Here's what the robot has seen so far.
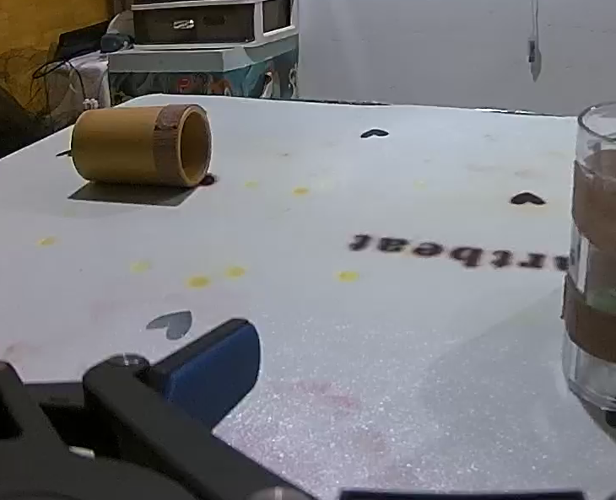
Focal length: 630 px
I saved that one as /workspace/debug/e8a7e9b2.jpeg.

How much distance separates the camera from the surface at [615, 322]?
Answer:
23.2 cm
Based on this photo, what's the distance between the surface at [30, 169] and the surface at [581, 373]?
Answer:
58.2 cm
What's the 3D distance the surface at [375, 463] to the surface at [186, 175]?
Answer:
34.1 cm
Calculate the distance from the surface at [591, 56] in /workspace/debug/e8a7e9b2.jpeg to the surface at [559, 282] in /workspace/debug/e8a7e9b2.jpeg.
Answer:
95.0 cm
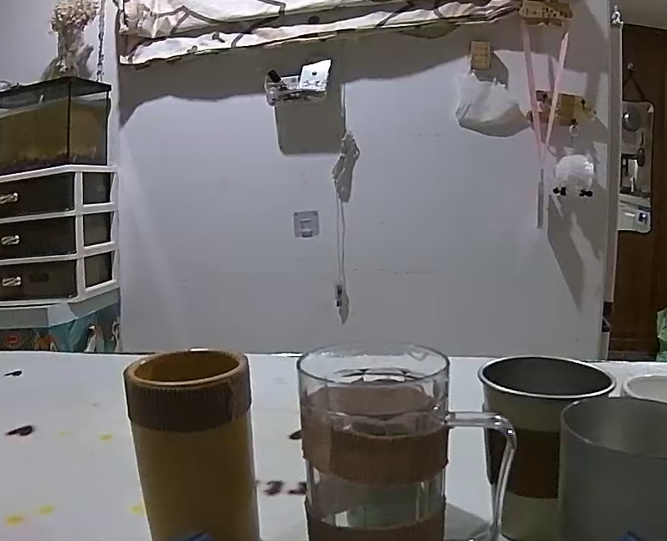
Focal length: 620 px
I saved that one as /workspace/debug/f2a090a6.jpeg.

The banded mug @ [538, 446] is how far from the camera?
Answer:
31.9 cm
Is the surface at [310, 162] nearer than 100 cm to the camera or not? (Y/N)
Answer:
N
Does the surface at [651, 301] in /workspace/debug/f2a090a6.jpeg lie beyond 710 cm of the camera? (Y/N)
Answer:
N
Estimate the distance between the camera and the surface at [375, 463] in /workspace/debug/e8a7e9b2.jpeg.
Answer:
25.2 cm
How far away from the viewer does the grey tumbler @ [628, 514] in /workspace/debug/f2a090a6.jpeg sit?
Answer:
21.9 cm
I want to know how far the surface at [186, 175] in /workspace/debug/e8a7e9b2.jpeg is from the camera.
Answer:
53.0 cm
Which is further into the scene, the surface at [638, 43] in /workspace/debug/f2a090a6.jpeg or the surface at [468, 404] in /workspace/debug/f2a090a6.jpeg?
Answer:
The surface at [638, 43] in /workspace/debug/f2a090a6.jpeg
